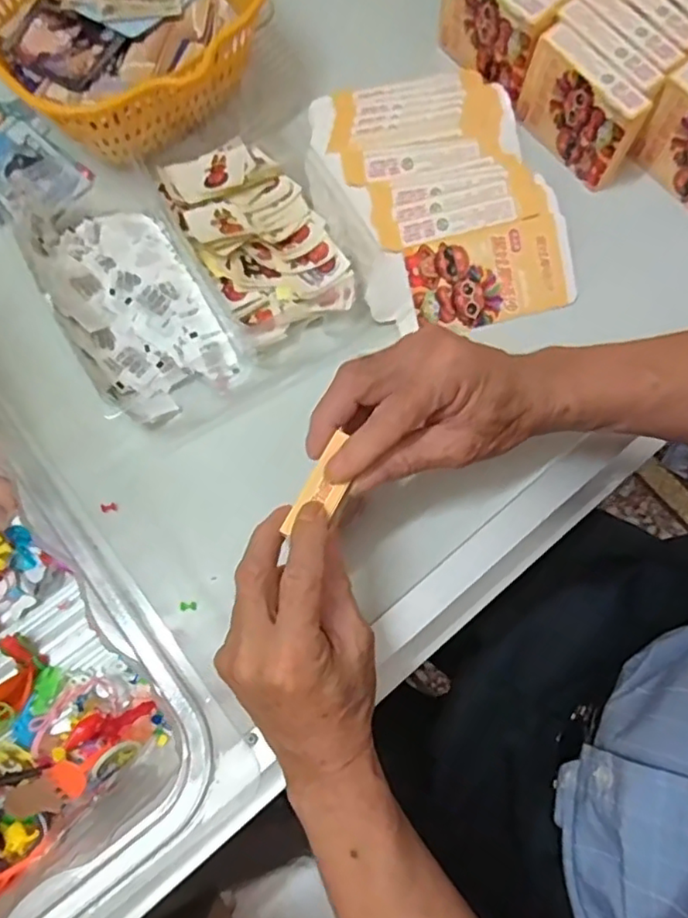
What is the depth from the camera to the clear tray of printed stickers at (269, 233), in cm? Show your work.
Edges: (209, 151), (309, 327)
Real size across the view: about 14.7 cm
Apparent size = sqrt((309 - 209)^2 + (327 - 151)^2) = 202 px
Focal length: about 620 px
Depth = focal length * real size / apparent size = 620 * 14.7 / 202 = 45.1 cm
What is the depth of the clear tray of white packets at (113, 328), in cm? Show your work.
Edges: (31, 202), (165, 423)
Real size across the view: about 17.8 cm
Apparent size = sqrt((165 - 31)^2 + (423 - 202)^2) = 258 px
Depth = focal length * real size / apparent size = 620 * 17.8 / 258 = 42.8 cm
